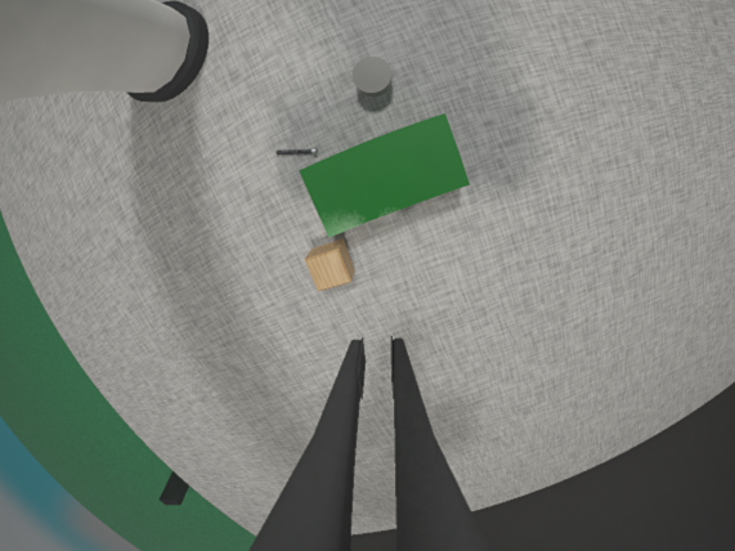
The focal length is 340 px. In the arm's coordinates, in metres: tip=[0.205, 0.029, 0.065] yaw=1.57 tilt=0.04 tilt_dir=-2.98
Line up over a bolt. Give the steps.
Bolt: at (297, 151)
Where the gripper would land: (384, 251)
Offset right in the image ≈ -0.062 m
Offset up in the image ≈ 0.085 m
Image right, in the arm's axes = (cos(yaw), sin(yaw)) = (cos(1.57), sin(1.57)) = (0.001, 1.000)
Image up, in the arm's axes = (-sin(yaw), cos(yaw)) = (-1.000, 0.001)
Move = offset right × image right + offset up × image up = -0.062 × (0.001, 1.000) + 0.085 × (-1.000, 0.001) = (-0.085, -0.062) m
Goal = tip + move = (0.205, 0.029) + (-0.085, -0.062) = (0.120, -0.033) m
Length of the move = √((-0.085)² + (-0.062)²) = 0.105 m
Lined up before the move (within 0.02 m)? 0.105 ≥ 0.02, so no
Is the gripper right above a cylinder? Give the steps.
Cylinder: at (372, 76)
Where the gripper would land: (384, 251)
Offset right in the image ≈ -0.002 m
Offset up in the image ≈ 0.134 m
Image right, in the arm's axes = (cos(yaw), sin(yaw)) = (cos(1.57), sin(1.57)) = (0.001, 1.000)
Image up, in the arm's axes = (-sin(yaw), cos(yaw)) = (-1.000, 0.001)
Move = offset right × image right + offset up × image up = -0.002 × (0.001, 1.000) + 0.134 × (-1.000, 0.001) = (-0.134, -0.002) m
Goal = tip + move = (0.205, 0.029) + (-0.134, -0.002) = (0.071, 0.027) m
Length of the move = √((-0.134)² + (-0.002)²) = 0.134 m
Lined up (within 0.02 m)? 0.134 ≥ 0.02, so no
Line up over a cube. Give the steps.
Cube: at (330, 265)
Where the gripper would land: (384, 251)
Offset right in the image ≈ -0.040 m
Offset up in the image ≈ 0.000 m
Image right, in the arm's axes = (cos(yaw), sin(yaw)) = (cos(1.57), sin(1.57)) = (0.001, 1.000)
Image up, in the arm's axes = (-sin(yaw), cos(yaw)) = (-1.000, 0.001)
Move = offset right × image right + offset up × image up = -0.040 × (0.001, 1.000) + 0.000 × (-1.000, 0.001) = (0.000, -0.040) m
Goal = tip + move = (0.205, 0.029) + (0.000, -0.040) = (0.205, -0.011) m
Length of the move = √(0.000² + (-0.040)²) = 0.040 m
Lined up before the move (within 0.02 m)? 0.040 ≥ 0.02, so no
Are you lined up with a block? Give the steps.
Block: at (385, 174)
Where the gripper would land: (384, 251)
Offset right in the image ≈ 0.005 m
Offset up in the image ≈ 0.066 m
Image right, in the arm's axes = (cos(yaw), sin(yaw)) = (cos(1.57), sin(1.57)) = (0.001, 1.000)
Image up, in the arm's axes = (-sin(yaw), cos(yaw)) = (-1.000, 0.001)
Move = offset right × image right + offset up × image up = 0.005 × (0.001, 1.000) + 0.066 × (-1.000, 0.001) = (-0.066, 0.005) m
Goal = tip + move = (0.205, 0.029) + (-0.066, 0.005) = (0.139, 0.034) m
Length of the move = √((-0.066)² + 0.005²) = 0.066 m
Lined up (within 0.02 m)? 0.066 ≥ 0.02, so no
